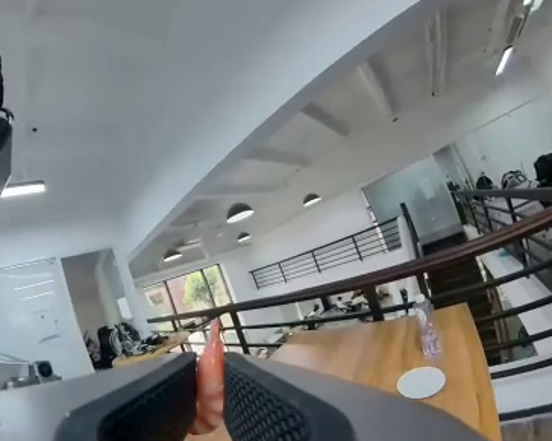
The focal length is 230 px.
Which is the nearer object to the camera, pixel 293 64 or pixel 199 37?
pixel 293 64

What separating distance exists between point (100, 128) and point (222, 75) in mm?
1698

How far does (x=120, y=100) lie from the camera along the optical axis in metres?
1.976

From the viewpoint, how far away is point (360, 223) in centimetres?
611.7

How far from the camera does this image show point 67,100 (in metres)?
1.559

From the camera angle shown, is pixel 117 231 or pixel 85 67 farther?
pixel 117 231

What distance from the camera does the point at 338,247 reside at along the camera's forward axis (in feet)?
20.682

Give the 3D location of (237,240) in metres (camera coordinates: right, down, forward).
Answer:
(-1.195, 0.612, 7.145)

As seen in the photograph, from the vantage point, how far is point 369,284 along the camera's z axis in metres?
1.174

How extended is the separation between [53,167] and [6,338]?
2213mm

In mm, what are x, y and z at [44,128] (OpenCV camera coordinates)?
(-2324, -1091, 1582)

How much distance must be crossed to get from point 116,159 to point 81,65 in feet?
4.752

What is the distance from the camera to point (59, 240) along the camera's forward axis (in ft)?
6.848

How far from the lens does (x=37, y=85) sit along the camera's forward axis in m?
1.218

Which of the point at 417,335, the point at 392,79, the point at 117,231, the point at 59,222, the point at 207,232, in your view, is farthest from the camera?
the point at 207,232

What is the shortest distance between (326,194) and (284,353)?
5786 millimetres

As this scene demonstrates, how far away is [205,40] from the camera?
154.2 cm
